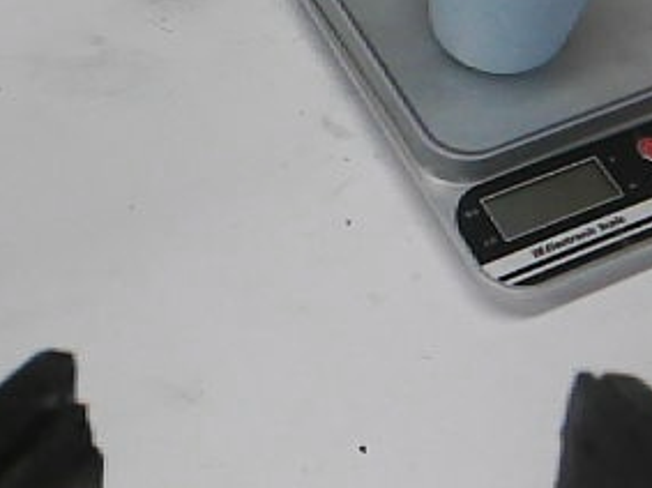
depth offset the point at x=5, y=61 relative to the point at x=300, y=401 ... 3.2 inches
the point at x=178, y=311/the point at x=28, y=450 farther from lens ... The point at x=178, y=311
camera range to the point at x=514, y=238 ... 16.9 inches
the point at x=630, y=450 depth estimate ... 4.0 inches
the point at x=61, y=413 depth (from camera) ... 4.2 inches
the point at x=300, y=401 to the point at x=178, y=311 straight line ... 2.3 inches
